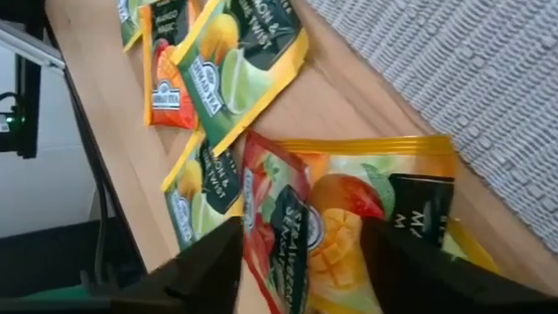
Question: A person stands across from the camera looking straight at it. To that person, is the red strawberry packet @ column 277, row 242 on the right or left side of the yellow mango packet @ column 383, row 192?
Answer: right

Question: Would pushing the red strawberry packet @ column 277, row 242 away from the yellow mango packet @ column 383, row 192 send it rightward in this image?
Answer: no

